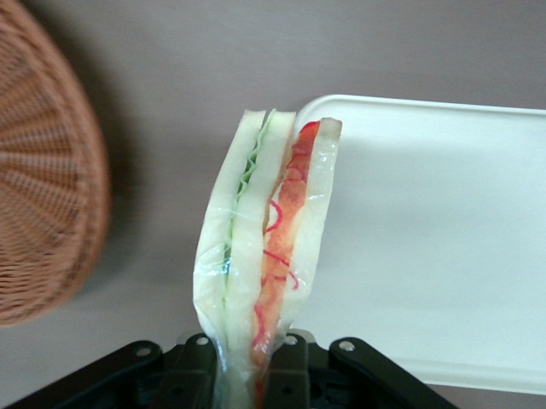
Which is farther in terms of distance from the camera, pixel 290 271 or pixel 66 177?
pixel 66 177

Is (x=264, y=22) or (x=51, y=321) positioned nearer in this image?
(x=264, y=22)

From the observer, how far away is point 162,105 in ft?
0.86

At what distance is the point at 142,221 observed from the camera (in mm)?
298

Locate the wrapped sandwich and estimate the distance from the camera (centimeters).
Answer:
(264, 255), 11.9 centimeters

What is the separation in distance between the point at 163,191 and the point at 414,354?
289 millimetres

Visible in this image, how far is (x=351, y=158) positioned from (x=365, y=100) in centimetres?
4.5

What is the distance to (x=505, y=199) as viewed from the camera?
0.27 meters

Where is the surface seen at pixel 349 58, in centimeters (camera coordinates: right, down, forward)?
(5.5, -11.2, 24.4)

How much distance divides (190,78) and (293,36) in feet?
0.28

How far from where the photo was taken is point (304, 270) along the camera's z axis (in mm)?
120

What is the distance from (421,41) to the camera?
23.7 cm

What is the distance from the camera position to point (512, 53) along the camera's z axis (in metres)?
0.24

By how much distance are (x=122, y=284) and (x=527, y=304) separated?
381mm

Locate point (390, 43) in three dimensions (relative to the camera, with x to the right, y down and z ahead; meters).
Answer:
(0.083, -0.121, 0.239)

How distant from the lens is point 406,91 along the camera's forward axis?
24.9 cm

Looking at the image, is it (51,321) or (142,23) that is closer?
(142,23)

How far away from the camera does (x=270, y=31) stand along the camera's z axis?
241 millimetres
